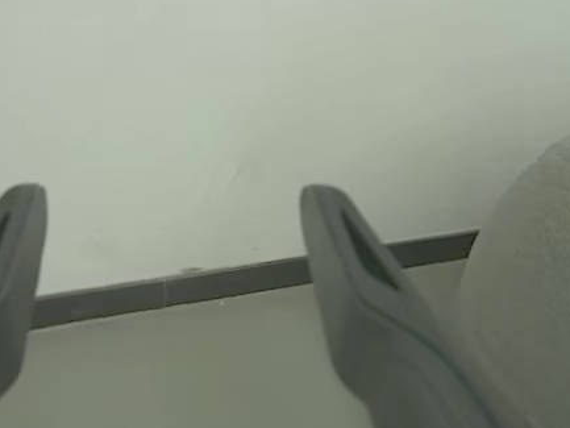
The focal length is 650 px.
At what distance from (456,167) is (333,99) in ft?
0.752

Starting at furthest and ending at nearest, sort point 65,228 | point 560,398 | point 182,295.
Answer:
point 182,295, point 65,228, point 560,398

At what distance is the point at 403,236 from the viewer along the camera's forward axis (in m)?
0.938

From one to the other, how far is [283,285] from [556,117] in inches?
17.05

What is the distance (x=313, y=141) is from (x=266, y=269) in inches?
7.59

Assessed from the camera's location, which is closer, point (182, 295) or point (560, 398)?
point (560, 398)

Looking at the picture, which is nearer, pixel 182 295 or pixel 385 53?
pixel 385 53

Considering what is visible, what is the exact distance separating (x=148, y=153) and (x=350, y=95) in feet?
0.824

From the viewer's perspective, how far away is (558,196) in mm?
575

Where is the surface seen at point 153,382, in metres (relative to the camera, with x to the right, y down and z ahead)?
(-0.153, 0.196, 0.746)

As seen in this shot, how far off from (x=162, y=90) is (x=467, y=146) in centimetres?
43.0

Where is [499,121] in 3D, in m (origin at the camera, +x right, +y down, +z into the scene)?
(0.279, -0.123, 0.886)

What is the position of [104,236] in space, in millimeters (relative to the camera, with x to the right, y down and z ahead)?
(-217, 28, 757)

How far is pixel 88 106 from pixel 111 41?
0.246ft

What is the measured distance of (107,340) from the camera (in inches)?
31.04

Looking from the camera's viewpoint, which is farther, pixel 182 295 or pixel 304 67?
pixel 182 295

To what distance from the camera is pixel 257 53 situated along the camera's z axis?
0.699 metres

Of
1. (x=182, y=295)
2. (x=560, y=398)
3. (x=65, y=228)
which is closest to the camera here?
(x=560, y=398)

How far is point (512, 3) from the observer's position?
0.786 metres

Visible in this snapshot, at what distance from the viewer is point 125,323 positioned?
2.672ft

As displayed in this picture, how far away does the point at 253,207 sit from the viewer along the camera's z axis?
81.5cm

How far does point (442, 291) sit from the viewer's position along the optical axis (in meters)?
0.911

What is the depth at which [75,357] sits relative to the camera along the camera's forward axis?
75.7 cm
